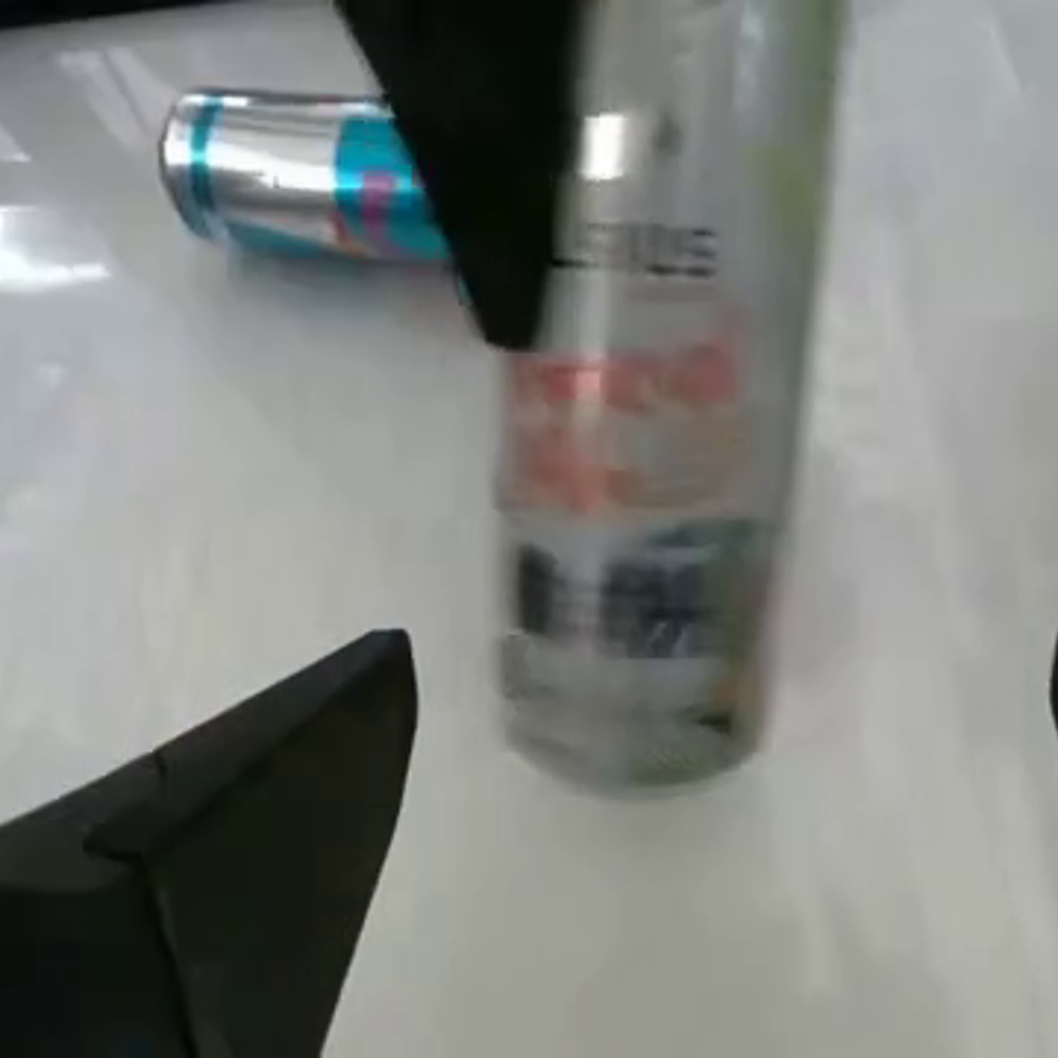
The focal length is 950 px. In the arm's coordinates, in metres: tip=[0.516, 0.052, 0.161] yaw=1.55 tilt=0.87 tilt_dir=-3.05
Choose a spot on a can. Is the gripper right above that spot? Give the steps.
Can: at (289, 177)
Going straight down, the gripper lands at: (759, 886)
Offset right in the image ~ -0.136 m
Offset up in the image ~ 0.207 m
Image right, in the arm's axes = (cos(yaw), sin(yaw)) = (cos(1.55), sin(1.55)) = (0.021, 1.000)
Image up, in the arm's axes = (-sin(yaw), cos(yaw)) = (-1.000, 0.021)
Move = offset right * image right + offset up * image up = -0.136 * (0.021, 1.000) + 0.207 * (-1.000, 0.021) = (-0.210, -0.132) m
New position = tip + move = (0.516, 0.052) + (-0.210, -0.132) = (0.306, -0.080) m
Distance to move = sqrt((-0.210)**2 + (-0.132)**2) = 0.248 m
Lined up (within 0.02 m)? 0.248 >= 0.02, so no
